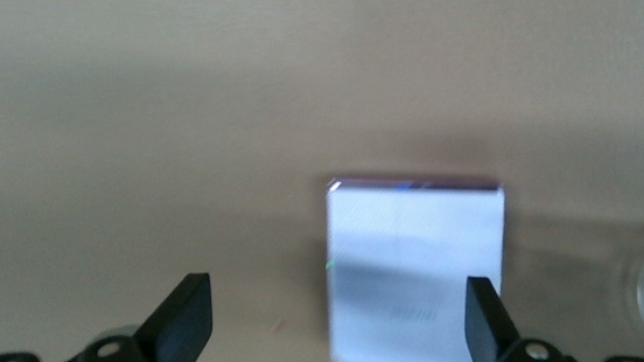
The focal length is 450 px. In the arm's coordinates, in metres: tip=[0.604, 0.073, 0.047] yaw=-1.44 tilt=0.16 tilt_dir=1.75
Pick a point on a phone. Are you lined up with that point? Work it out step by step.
Phone: at (407, 238)
Going straight down, the gripper lands at: (358, 253)
Offset right in the picture ≈ 0.021 m
Offset up in the picture ≈ 0.007 m
Picture right, in the arm's axes = (cos(yaw), sin(yaw)) = (cos(-1.44), sin(-1.44)) = (0.130, -0.991)
Picture up, in the arm's axes = (-sin(yaw), cos(yaw)) = (0.991, 0.130)
Move = offset right × picture right + offset up × picture up = 0.021 × (0.130, -0.991) + 0.007 × (0.991, 0.130) = (0.010, -0.020) m
Goal = tip + move = (0.604, 0.073) + (0.010, -0.020) = (0.614, 0.053) m
Distance to move = √(0.010² + (-0.020)²) = 0.022 m
Lined up (within 0.02 m)? 0.022 ≥ 0.02, so no
